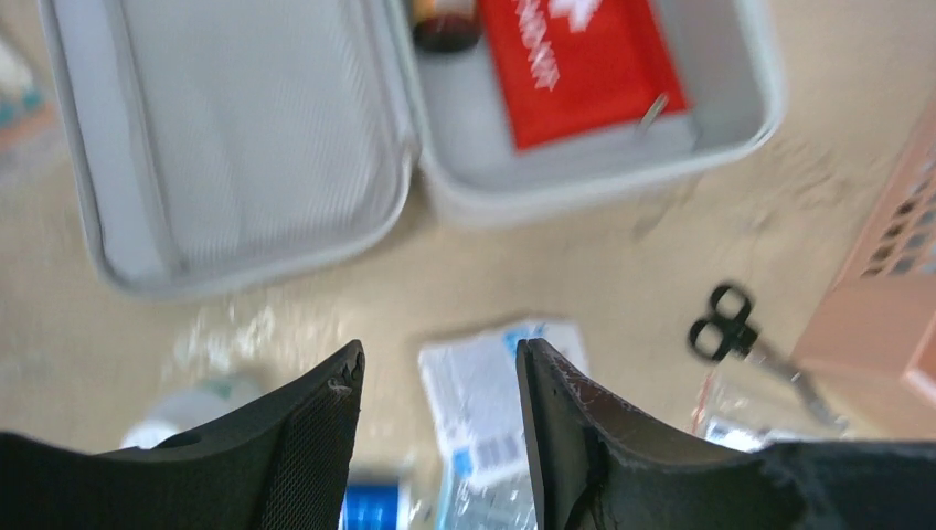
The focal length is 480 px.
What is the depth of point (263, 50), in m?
0.262
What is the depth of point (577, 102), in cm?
33.0
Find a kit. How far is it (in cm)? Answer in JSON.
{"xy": [262, 113], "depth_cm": 26.4}
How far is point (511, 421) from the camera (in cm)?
31.0
